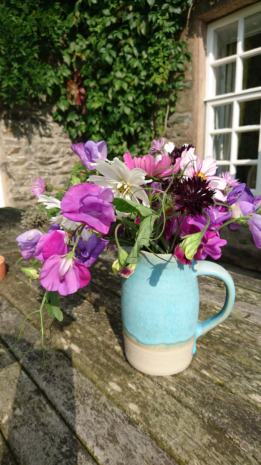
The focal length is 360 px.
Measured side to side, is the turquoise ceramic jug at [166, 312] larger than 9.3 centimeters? yes
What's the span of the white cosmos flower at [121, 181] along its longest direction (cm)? Probably 7.3 centimeters.
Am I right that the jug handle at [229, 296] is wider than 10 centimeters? no
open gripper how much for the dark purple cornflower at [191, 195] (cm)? 5.2 centimeters, roughly.
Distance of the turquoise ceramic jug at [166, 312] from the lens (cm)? Approximately 45.2 centimeters.
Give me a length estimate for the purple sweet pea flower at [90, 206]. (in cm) close to 5.7 centimeters
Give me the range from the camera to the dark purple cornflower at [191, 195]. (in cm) The dark purple cornflower at [191, 195] sits about 37.8 centimeters away.
